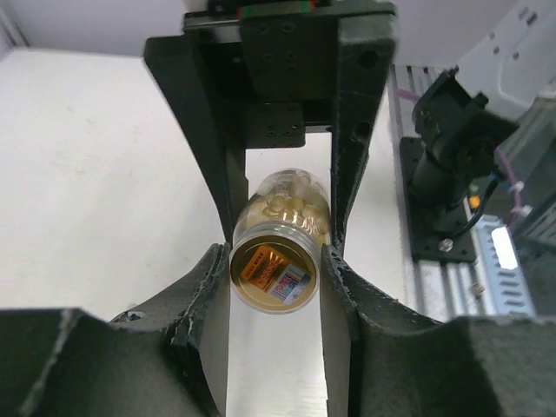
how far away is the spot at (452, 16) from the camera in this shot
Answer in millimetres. Approximately 545 mm
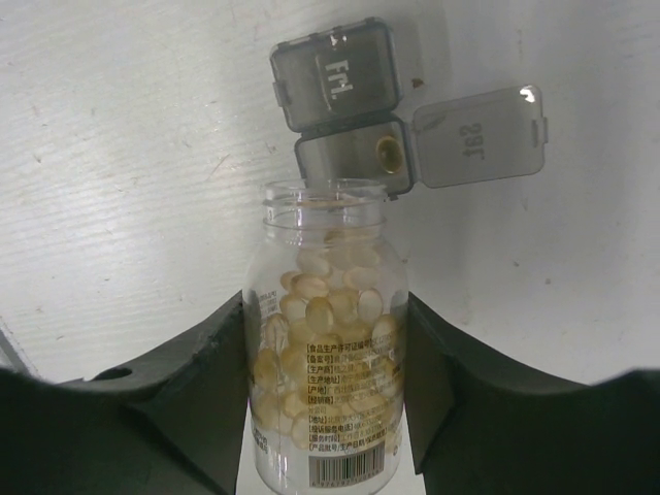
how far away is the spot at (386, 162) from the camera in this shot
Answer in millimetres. Approximately 136 mm
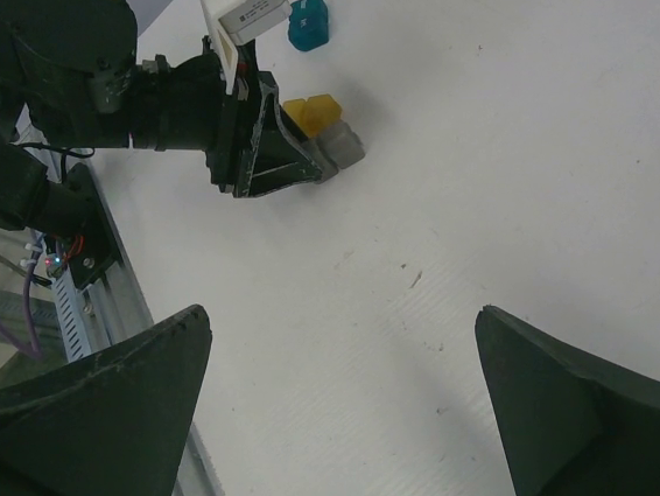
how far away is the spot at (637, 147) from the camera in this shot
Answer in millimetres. Approximately 305 mm
